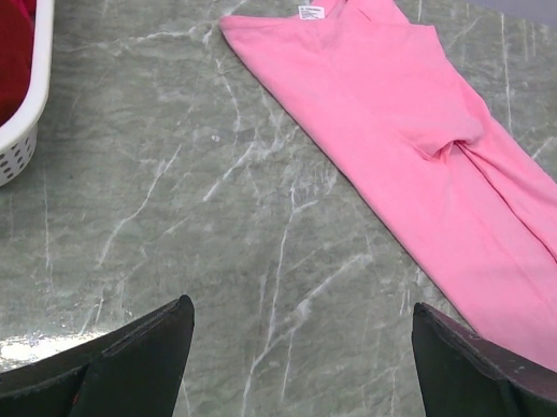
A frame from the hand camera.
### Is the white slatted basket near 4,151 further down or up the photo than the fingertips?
up

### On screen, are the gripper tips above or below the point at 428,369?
above

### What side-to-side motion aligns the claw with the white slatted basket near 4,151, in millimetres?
183 left

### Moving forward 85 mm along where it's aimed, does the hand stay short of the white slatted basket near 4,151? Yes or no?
yes

